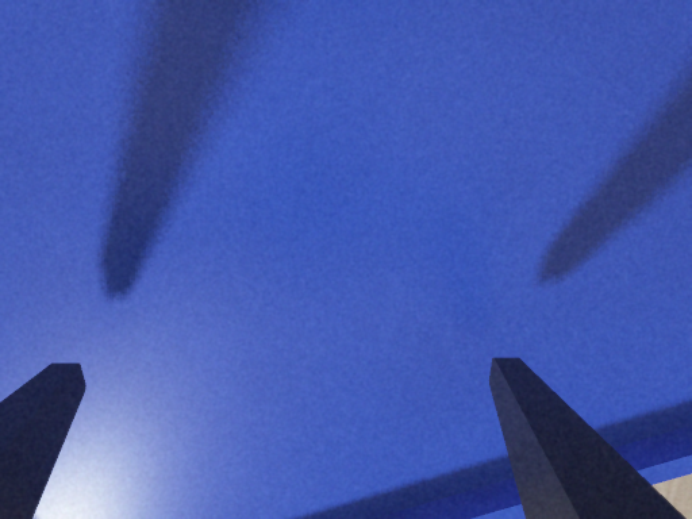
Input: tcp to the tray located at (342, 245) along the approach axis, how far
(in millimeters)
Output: 12 mm
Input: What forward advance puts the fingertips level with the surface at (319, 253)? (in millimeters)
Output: 12 mm
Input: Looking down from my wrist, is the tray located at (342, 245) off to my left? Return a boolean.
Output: false
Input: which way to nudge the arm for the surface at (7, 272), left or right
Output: left
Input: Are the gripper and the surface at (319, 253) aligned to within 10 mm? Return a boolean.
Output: false
